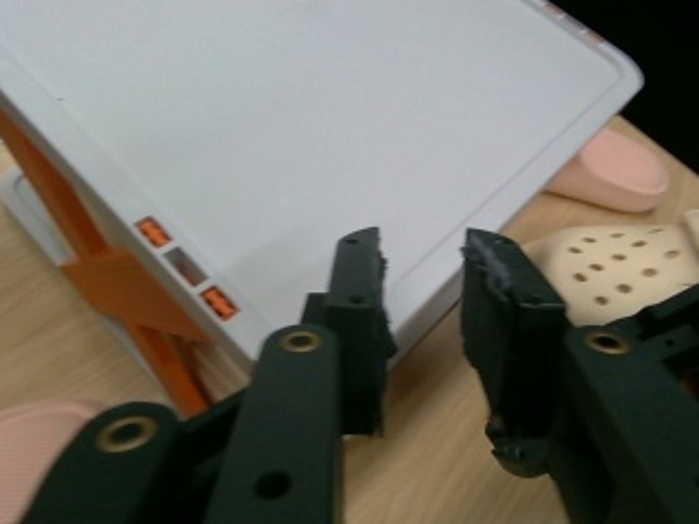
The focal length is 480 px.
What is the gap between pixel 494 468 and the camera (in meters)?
0.282

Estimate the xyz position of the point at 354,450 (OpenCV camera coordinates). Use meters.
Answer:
(0.004, 0.108, 0.272)

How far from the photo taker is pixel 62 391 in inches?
10.17

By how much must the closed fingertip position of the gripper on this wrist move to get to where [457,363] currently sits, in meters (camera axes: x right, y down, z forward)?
(0.057, 0.061, 0.203)

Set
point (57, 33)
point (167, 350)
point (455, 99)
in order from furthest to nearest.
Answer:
point (167, 350) → point (455, 99) → point (57, 33)

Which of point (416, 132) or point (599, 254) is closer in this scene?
point (416, 132)

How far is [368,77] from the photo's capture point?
0.600 ft

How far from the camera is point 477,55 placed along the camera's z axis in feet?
0.682

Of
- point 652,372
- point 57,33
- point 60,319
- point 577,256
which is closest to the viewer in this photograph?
point 652,372

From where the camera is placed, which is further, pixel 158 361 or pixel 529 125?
pixel 158 361

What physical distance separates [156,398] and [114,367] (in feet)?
0.097

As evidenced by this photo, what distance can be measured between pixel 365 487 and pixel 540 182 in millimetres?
190

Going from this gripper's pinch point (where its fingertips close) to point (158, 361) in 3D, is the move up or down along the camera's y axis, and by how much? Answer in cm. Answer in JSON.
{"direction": "down", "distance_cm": 3.6}

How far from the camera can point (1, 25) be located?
0.507 ft

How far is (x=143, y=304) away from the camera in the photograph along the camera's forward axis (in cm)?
17.4

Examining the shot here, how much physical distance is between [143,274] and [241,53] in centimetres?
8.6

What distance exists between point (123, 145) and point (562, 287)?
25.0 cm

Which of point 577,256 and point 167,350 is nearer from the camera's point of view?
point 167,350

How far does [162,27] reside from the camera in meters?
0.172

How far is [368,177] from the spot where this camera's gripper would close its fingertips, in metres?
0.056

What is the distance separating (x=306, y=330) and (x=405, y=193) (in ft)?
0.291

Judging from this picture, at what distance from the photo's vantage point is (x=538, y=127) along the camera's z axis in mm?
189

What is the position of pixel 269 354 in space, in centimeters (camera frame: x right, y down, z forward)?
(-1.2, 1.4, 7.2)

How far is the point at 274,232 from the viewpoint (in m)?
0.136

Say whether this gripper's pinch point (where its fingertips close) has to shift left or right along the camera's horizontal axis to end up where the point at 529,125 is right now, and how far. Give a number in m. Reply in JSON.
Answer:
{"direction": "right", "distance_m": 0.057}

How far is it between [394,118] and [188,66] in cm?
7.3

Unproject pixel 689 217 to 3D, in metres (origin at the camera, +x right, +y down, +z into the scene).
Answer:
(0.232, -0.031, 0.309)
